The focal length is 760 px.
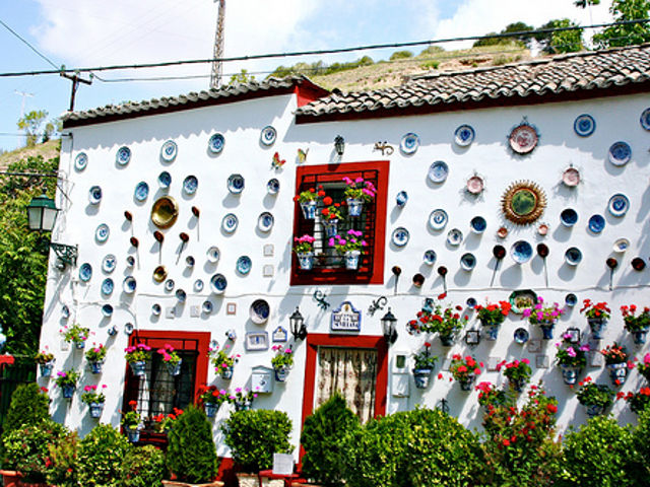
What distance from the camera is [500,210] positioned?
11.1 m

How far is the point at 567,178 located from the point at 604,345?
2.38m

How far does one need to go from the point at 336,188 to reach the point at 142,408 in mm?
5164

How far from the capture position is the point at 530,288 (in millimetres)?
10695

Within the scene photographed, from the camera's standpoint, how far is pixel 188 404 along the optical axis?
1291cm

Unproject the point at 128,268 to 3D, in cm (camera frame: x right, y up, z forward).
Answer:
(-358, -45, 1384)

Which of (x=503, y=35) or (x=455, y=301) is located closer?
(x=503, y=35)

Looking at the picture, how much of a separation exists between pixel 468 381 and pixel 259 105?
5975 mm

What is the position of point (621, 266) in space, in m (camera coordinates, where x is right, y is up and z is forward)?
(3.98, -0.31, 10.22)

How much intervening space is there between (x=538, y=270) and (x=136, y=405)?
23.7ft

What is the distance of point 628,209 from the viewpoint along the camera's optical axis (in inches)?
407

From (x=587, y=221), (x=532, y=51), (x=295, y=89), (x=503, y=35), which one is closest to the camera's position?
(x=503, y=35)

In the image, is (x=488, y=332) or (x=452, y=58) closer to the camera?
(x=488, y=332)

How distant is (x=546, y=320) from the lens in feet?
33.7

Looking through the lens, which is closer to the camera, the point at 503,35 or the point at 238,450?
the point at 503,35

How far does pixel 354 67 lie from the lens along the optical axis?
45.7 meters

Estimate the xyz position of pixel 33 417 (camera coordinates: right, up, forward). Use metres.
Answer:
(-5.17, -3.09, 13.45)

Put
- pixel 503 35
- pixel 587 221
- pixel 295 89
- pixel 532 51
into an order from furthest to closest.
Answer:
1. pixel 532 51
2. pixel 295 89
3. pixel 587 221
4. pixel 503 35

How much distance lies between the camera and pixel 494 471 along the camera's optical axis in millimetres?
8820

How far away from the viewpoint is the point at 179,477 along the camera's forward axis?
38.3ft

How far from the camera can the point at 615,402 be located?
985 centimetres

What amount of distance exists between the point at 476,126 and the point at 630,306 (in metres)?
3.46

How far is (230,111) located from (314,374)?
4.94 meters
